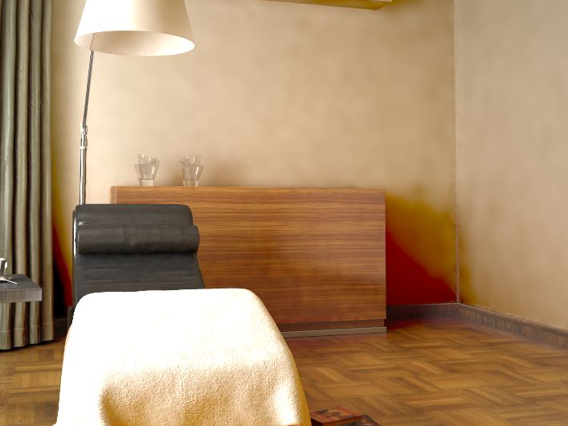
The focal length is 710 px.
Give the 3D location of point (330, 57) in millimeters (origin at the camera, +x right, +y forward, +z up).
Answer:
(323, 4852, 1075)

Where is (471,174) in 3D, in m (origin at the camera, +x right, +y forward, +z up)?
(1.31, 5.01, 0.28)

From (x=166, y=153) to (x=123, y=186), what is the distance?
1.91 ft

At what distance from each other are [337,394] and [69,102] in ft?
7.97

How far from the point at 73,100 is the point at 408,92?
7.61ft

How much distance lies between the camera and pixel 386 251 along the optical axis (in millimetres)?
5013

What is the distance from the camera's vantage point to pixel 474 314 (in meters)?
5.01

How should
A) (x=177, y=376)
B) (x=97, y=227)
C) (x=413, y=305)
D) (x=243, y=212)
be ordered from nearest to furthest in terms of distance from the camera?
(x=177, y=376) → (x=97, y=227) → (x=243, y=212) → (x=413, y=305)

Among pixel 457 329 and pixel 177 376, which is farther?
pixel 457 329

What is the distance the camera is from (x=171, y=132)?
4511 mm

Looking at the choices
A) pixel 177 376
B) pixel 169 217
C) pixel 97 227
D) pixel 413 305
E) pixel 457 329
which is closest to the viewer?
pixel 177 376

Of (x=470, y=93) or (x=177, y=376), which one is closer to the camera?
(x=177, y=376)

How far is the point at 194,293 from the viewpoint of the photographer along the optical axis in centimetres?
242

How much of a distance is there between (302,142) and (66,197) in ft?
5.20

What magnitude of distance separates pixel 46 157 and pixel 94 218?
0.89m

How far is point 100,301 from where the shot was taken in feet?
7.51

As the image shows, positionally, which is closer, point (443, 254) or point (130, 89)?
point (130, 89)

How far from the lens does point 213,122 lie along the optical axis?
4.60 m

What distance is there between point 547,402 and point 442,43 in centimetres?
289

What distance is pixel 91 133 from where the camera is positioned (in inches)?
171

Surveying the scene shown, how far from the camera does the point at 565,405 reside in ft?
9.88

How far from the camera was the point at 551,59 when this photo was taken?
13.8ft

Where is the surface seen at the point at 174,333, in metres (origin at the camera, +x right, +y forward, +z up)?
(-0.33, 2.16, -0.36)
